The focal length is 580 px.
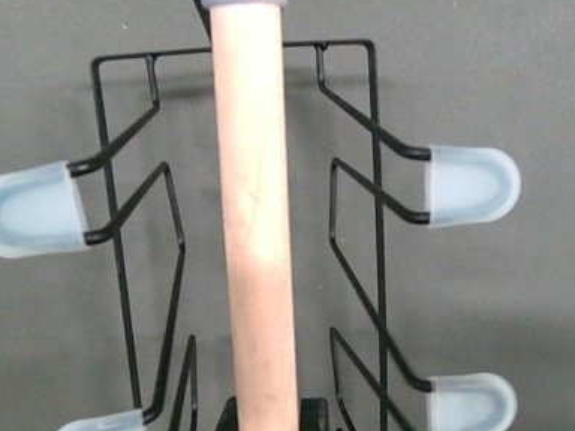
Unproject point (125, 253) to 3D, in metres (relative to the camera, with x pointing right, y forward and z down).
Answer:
(-0.091, 0.329, 0.022)

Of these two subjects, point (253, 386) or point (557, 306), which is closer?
point (253, 386)

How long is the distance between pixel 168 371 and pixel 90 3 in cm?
20.4

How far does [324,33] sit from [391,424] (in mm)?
238

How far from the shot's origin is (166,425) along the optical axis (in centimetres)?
34.2

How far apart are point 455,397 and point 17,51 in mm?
283

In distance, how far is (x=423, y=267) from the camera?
347 mm

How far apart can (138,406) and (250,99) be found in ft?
0.88

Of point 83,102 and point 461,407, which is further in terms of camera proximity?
point 83,102

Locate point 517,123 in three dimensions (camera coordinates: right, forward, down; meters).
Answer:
(0.138, 0.342, -0.055)

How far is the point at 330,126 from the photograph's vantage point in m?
0.33

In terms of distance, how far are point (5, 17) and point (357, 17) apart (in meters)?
0.18

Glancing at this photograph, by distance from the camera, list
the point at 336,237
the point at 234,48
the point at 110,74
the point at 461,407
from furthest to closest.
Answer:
the point at 336,237 > the point at 110,74 > the point at 461,407 > the point at 234,48

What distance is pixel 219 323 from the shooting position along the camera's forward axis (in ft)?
1.11

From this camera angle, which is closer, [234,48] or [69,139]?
[234,48]

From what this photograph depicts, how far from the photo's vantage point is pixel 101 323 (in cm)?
33.2

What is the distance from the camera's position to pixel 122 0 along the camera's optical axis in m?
0.31

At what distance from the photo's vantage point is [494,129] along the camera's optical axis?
0.34 metres

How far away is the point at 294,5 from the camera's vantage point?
32.2 centimetres

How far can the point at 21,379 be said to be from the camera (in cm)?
33.1

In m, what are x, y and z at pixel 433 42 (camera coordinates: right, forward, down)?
(0.084, 0.332, -0.099)

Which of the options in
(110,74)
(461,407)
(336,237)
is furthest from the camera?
(336,237)

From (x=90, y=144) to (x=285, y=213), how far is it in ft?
0.75
